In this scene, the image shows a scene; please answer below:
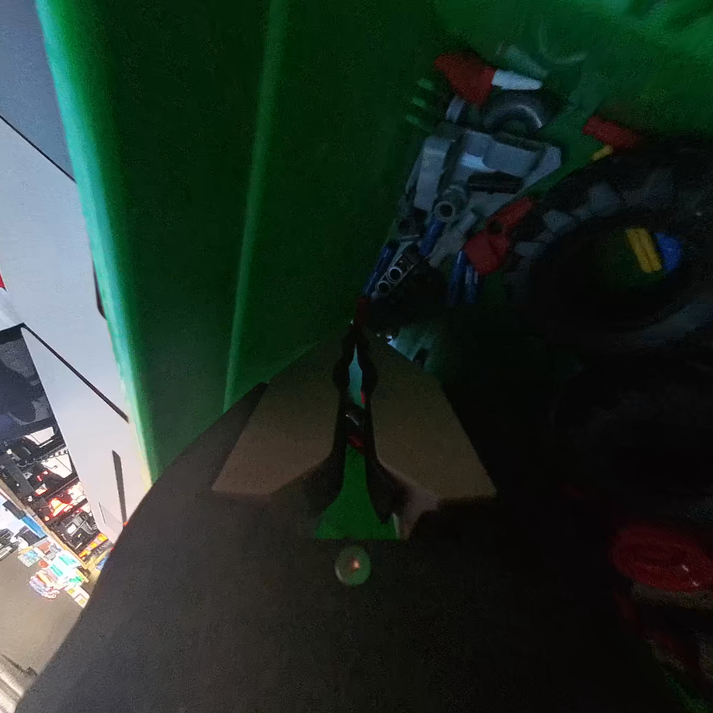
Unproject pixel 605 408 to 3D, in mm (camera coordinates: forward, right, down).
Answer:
(91, 76, 16)

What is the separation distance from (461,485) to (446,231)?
0.093m

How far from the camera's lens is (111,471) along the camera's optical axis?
1.810 ft

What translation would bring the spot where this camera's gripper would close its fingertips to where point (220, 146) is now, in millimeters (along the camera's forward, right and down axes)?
(-102, -22, -20)

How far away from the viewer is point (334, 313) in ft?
0.427

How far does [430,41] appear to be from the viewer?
0.251ft

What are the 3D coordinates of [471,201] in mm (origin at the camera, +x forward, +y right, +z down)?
(109, 42, -56)

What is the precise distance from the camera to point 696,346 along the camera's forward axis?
8.0 cm

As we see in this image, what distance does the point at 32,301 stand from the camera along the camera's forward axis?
33.3cm

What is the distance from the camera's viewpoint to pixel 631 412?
3.46 inches

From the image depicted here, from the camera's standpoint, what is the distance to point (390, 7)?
60mm

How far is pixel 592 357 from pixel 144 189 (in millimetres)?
120

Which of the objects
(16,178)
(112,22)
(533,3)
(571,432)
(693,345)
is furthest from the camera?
(16,178)

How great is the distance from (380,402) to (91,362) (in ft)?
1.314

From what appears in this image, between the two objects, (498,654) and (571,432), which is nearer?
(498,654)

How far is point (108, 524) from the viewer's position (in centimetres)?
92.9

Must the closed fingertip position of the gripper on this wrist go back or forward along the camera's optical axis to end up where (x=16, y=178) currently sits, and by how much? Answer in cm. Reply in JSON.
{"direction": "forward", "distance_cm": 7.9}

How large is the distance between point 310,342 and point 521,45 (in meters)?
0.106

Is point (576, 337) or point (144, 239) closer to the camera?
point (144, 239)

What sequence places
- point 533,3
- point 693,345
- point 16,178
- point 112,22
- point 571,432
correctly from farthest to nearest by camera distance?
point 16,178
point 571,432
point 693,345
point 533,3
point 112,22

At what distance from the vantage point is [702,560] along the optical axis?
0.362 feet

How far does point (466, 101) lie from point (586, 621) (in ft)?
0.430

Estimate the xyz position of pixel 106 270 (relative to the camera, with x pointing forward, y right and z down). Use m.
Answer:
(0.050, -0.042, -0.015)

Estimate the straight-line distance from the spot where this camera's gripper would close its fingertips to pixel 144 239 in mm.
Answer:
109

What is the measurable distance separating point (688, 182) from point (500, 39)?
0.054 m

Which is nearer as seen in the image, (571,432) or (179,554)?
(179,554)

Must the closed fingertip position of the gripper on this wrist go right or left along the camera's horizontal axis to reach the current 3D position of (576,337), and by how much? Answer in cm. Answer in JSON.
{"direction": "right", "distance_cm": 6.9}
